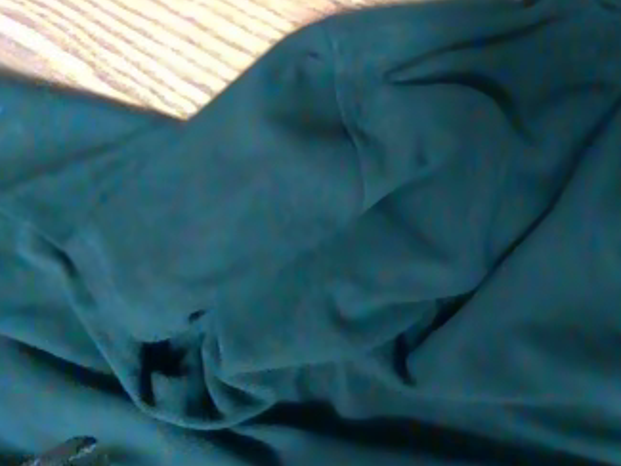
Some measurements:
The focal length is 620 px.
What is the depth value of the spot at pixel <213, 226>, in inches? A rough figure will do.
14 inches
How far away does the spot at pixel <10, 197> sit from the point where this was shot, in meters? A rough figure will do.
0.36 meters
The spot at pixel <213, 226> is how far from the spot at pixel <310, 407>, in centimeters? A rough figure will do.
11 centimeters
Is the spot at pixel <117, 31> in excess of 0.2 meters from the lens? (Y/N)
Y
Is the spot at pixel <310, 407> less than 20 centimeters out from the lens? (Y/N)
N
